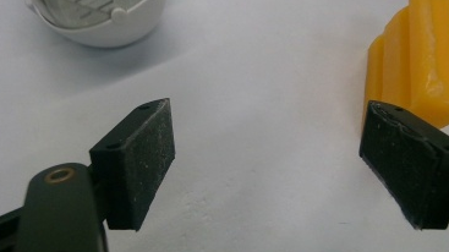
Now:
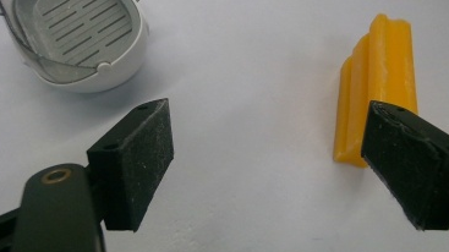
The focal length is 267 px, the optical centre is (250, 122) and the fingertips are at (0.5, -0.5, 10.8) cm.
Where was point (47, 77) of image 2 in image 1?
[50, 19]
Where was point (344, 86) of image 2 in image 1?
[374, 65]
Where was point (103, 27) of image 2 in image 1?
out of view
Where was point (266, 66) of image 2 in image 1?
[289, 41]
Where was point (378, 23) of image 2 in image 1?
out of view
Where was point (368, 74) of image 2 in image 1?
[408, 46]
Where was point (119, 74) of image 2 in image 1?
[133, 27]
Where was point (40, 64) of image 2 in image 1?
[44, 1]
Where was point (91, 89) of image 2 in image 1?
[101, 43]
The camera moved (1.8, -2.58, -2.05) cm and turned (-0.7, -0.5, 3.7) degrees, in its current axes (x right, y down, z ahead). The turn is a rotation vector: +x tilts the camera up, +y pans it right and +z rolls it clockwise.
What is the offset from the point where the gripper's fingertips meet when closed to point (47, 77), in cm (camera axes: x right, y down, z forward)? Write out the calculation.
Same point in image 1: (50, 19)
Lens distortion: small
Corrected for the turn = (50, 19) rotated by (0.7, 0.5, -3.7) degrees = (46, 29)
Shift in y = 29 − 77 = -48 px
Pixels from centre = 29 − 122 = -93 px
Depth = (focal length × move down − pixels from centre × move ahead) / shift = (267 × (-2.58) − (-93) × (-2.05)) / (-48) = (-688.86 − 190.65) / (-48) = -879.51 / (-48) = 18.3 cm
Right of the camera ≈ -14.2 cm
Down from the camera ≈ -3.1 cm
Offset = (right, down, depth) − fingertips = (-14.2, -3.1, 18.3) − (0.5, -0.5, 10.8) = (-14.7, -2.6, 7.5) cm
If I closed now, would that point be between the fingertips? no
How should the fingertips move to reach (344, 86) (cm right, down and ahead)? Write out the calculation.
Same point in image 1: (374, 65)
Lens distortion: small
Corrected for the turn = (374, 65) rotated by (0.7, 0.5, -3.7) degrees = (373, 53)
Shift in y = 53 − 86 = -33 px
Pixels from centre = 53 − 122 = -69 px
Depth = (focal length × move down − pixels from centre × move ahead) / shift = (267 × (-2.58) − (-69) × (-2.05)) / (-33) = (-688.86 − 141.45) / (-33) = -830.31 / (-33) = 25.2 cm
Right of the camera = (x − centre x) × depth / focal length = (344 − 250) × 25.2 / 267 = 8.9 cm
Down from the camera = (y − centre y) × depth / focal length = (86 − 122) × 25.2 / 267 = -3.4 cm
Offset = (right, down, depth) − fingertips = (8.9, -3.4, 25.2) − (0.5, -0.5, 10.8) = (8.4, -2.9, 14.4) cm
If I closed now, would that point be between the fingertips? no
